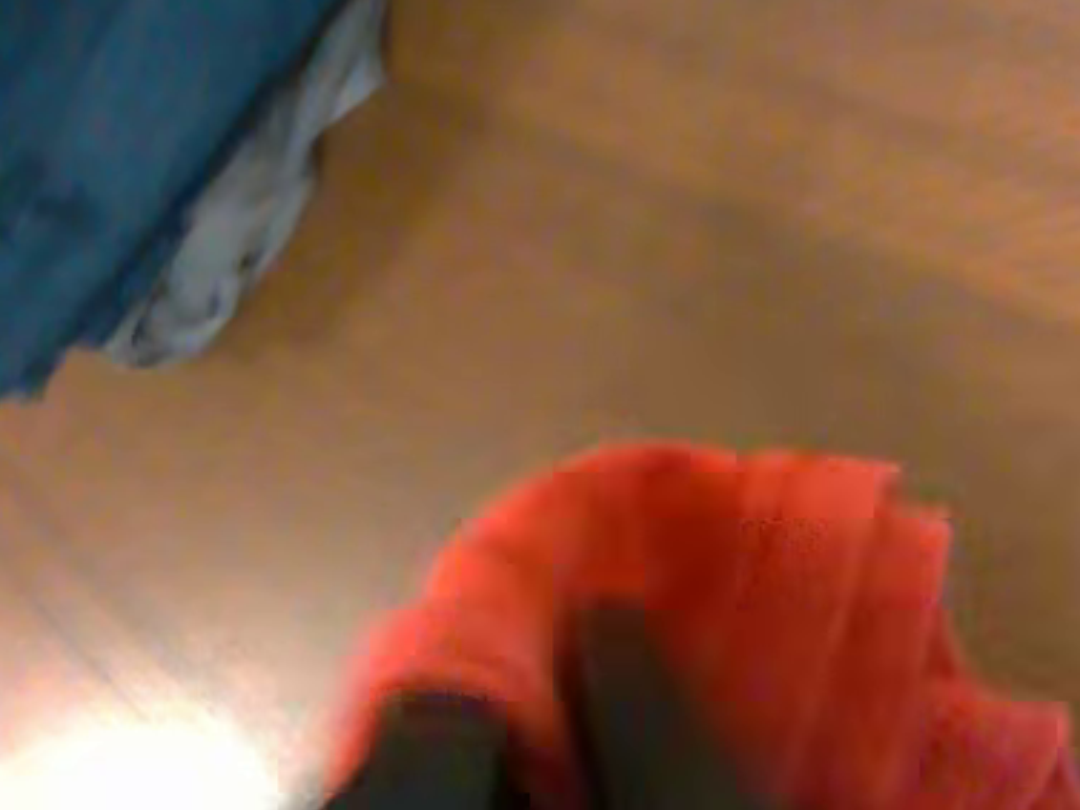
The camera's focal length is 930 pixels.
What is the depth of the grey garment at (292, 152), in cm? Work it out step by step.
True size ≈ 16.5 cm
Edge pixels: (134, 365), (383, 32)
Size in the image = √((383 − 134)² + (365 − 32)²) = 416 px
Depth = focal length × true size ÷ size in the image = 930 × 16.5 ÷ 416 = 36.9 cm
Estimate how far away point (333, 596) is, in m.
0.320
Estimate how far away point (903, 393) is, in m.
0.261
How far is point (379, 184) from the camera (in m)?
0.369
